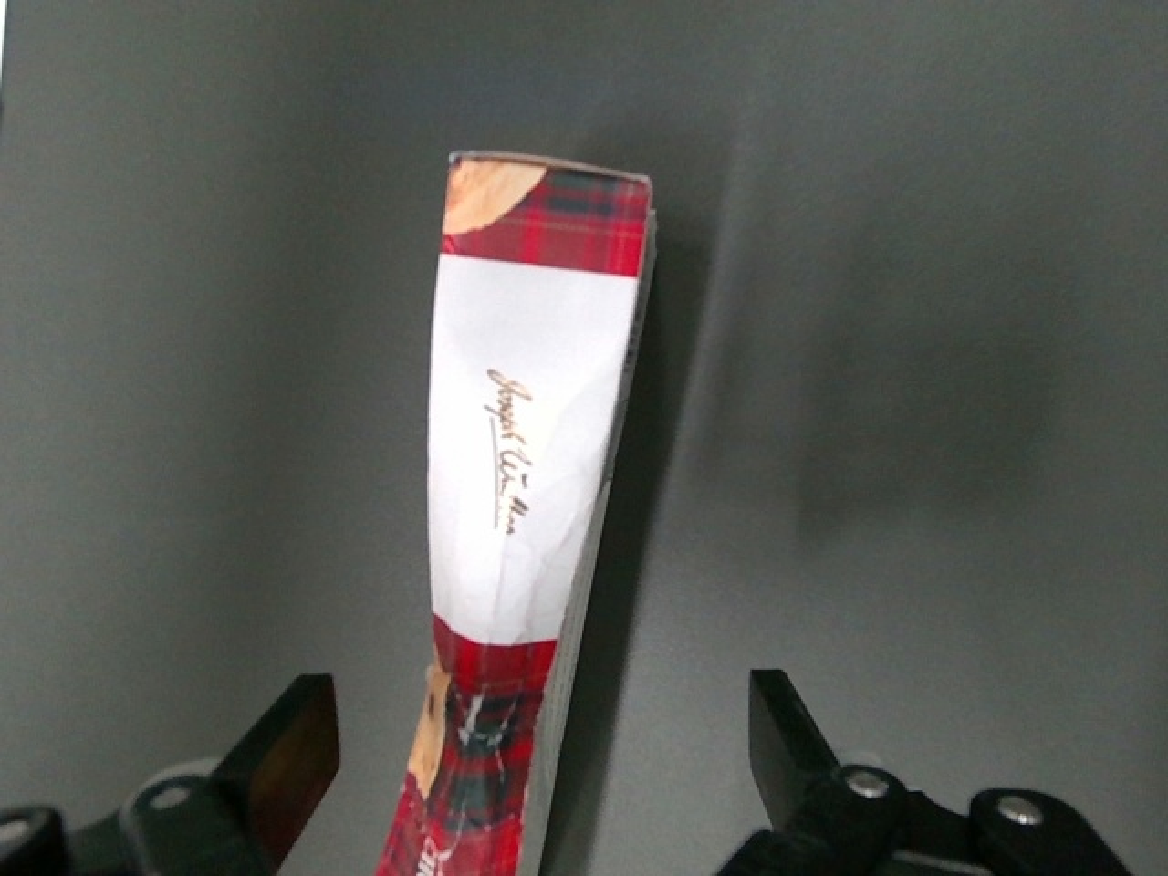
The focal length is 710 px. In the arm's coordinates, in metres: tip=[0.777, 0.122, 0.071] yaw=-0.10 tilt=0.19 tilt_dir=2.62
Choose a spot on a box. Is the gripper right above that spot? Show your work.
Box: pixel (521, 548)
Going straight down, the gripper lands at: (537, 674)
Gap right in the picture: about 0.003 m
Gap up in the picture: about 0.036 m
Picture right, in the arm's axes = (cos(yaw), sin(yaw)) = (cos(-0.10), sin(-0.10)) = (0.995, -0.100)
Picture up, in the arm's axes = (-sin(yaw), cos(yaw)) = (0.100, 0.995)
Move = gap right * picture right + gap up * picture up = 0.003 * (0.995, -0.100) + 0.036 * (0.100, 0.995) = (0.007, 0.036) m
New position = tip + move = (0.777, 0.122) + (0.007, 0.036) = (0.784, 0.158) m
Length of the move = sqrt(0.007^2 + 0.036^2) = 0.037 m
Lined up (within 0.02 m)? 0.037 >= 0.02, so no
